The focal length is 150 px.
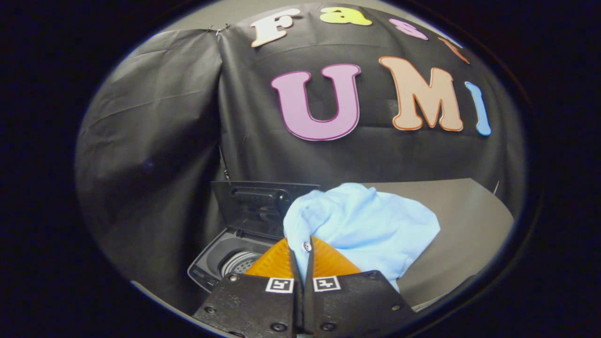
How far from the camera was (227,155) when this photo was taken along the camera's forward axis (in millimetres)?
591

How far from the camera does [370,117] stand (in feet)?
1.370

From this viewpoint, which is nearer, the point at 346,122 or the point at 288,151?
the point at 346,122

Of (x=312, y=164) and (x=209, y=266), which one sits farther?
(x=312, y=164)

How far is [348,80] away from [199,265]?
0.768 metres

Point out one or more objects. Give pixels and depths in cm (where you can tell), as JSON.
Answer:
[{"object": "table", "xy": [469, 220]}, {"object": "open washing machine", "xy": [230, 260], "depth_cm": 38.1}]

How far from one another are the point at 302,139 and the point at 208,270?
566 mm

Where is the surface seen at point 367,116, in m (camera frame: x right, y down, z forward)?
(0.195, -0.209, 0.419)

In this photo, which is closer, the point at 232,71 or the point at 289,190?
the point at 289,190

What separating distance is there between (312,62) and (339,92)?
16.8cm

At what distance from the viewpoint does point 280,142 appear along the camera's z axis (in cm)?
56.1

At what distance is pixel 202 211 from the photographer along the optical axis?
500 millimetres

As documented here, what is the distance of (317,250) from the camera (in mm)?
112

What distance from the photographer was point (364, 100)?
39.9cm

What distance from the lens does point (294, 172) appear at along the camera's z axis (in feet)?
1.929

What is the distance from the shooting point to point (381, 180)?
0.491m

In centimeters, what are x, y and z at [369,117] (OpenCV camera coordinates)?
(20.3, -20.6, 41.8)

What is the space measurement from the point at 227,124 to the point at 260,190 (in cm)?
38.2
